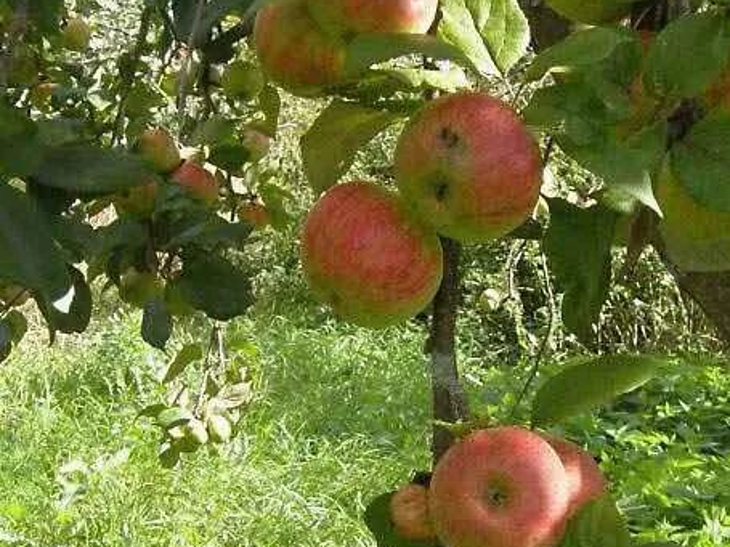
How far does the spot at pixel column 640, row 55 sit from the cluster of apples near column 433, row 201?

125 millimetres

Could you estimate how far the cluster of apples near column 433, row 201 is from the camera?

961 millimetres

Looking at this photo, what's the depth of the spot at pixel column 640, row 55?

951 millimetres

What is the depth value of the spot at pixel column 8, row 222?

1087 millimetres

